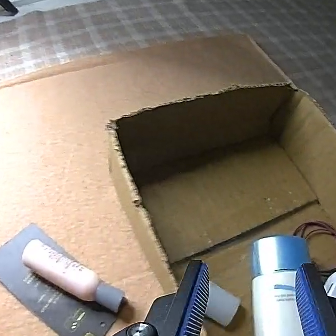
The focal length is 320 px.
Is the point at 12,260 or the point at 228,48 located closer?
the point at 12,260

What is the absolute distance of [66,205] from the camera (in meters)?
0.242

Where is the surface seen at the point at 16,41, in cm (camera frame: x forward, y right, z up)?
(35.5, -19.9, 15.5)

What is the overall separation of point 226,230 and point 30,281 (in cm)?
15.1

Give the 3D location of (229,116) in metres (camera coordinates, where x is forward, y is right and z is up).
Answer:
(0.258, 0.049, 0.043)

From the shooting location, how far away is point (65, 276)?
0.629 feet

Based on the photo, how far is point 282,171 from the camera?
0.909ft

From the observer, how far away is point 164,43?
1.238 feet

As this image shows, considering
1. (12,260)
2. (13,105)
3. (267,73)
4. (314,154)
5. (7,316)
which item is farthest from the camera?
(267,73)

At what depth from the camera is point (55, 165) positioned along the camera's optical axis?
10.22 inches

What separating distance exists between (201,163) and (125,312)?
13.5 centimetres

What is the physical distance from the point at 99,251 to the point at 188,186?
0.283 ft

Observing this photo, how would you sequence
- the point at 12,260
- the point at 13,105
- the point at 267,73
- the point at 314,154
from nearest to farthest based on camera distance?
the point at 12,260 < the point at 314,154 < the point at 13,105 < the point at 267,73

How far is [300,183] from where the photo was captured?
273mm

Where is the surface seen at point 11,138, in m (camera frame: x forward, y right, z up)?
(0.269, -0.144, 0.027)

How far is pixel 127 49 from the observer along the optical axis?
14.29 inches

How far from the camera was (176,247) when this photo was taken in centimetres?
22.7

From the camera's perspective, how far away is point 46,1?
0.412 m

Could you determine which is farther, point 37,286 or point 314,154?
point 314,154

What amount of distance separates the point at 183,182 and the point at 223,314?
107 mm

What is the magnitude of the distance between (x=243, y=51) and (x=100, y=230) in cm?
29.0

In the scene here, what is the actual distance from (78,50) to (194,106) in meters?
0.198

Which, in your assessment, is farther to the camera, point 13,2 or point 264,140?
point 13,2
